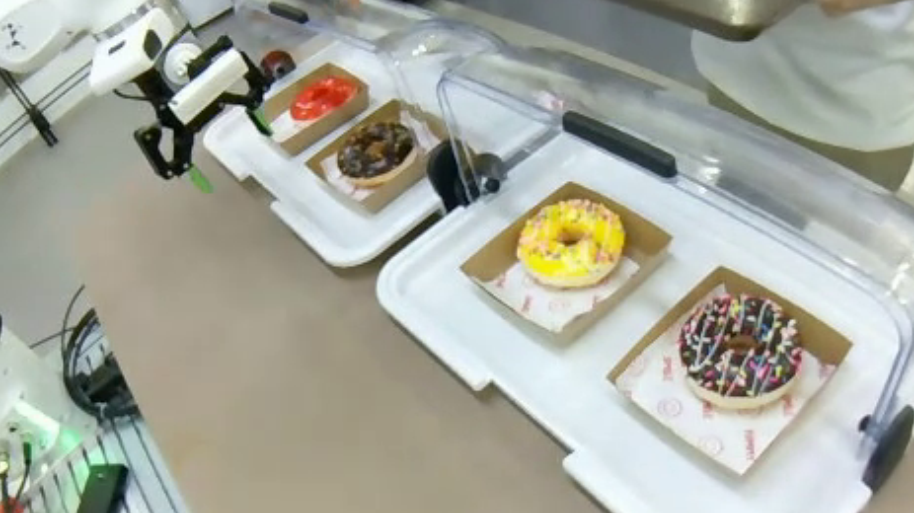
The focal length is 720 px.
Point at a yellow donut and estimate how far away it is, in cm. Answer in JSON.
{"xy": [573, 241], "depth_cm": 62.5}
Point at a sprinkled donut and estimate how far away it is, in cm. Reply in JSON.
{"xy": [739, 340], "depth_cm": 49.9}
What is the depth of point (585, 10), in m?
2.616
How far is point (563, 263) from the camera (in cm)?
60.0
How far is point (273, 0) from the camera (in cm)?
74.1
